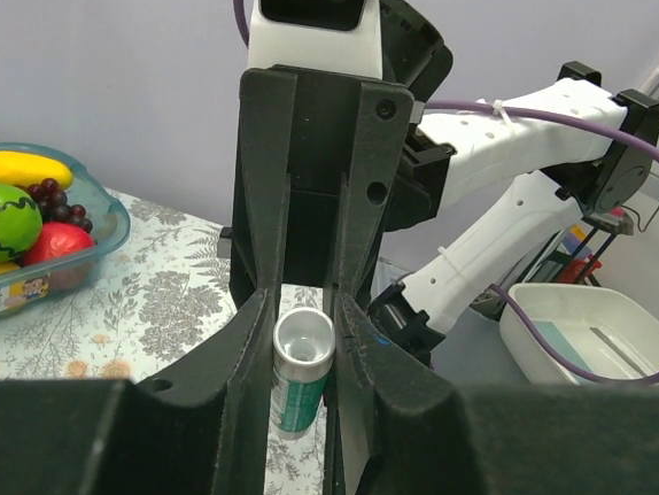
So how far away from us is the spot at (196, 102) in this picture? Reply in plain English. Measured from the camera, the spot at (196, 102) is 0.677 m away.
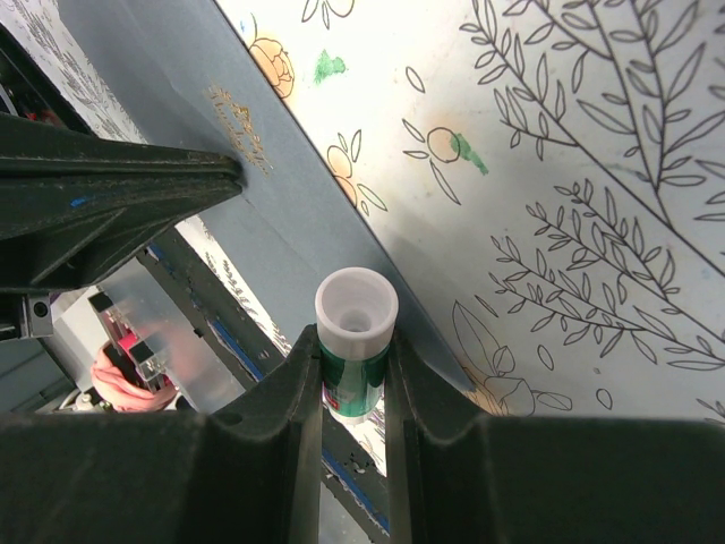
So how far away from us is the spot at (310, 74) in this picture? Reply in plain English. Measured from the camera, the spot at (310, 74) is 0.112 m away.
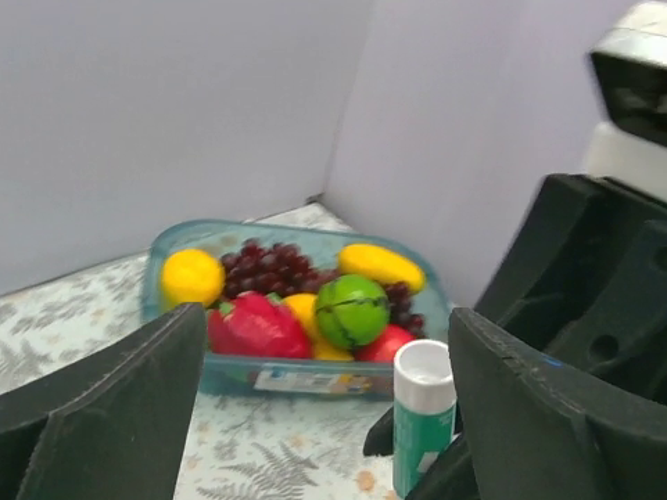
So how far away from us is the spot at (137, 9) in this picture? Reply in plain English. Measured from the camera, the spot at (137, 9) is 0.583 m away.
